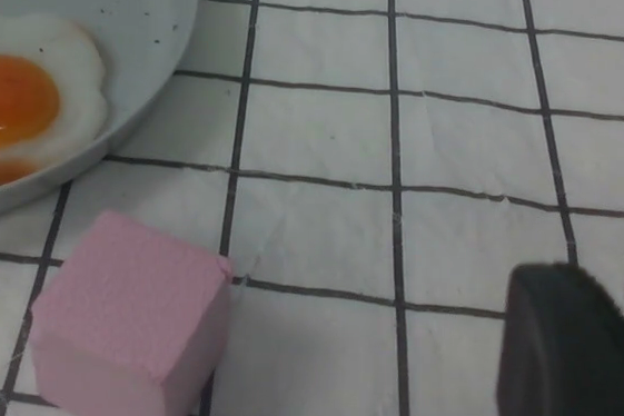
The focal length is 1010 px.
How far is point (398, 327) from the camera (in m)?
0.26
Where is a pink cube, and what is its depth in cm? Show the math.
Pixel: (130, 328)
Edges: (48, 283), (212, 369)
Span in pixels = sqrt((212 - 48)**2 + (369 - 283)**2) = 185 px
True span ~ 4.4 cm
Depth = focal length * true span / span in pixels = 1010 * 4.4 / 185 = 24.0 cm
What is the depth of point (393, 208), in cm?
28.9
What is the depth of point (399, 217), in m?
0.29
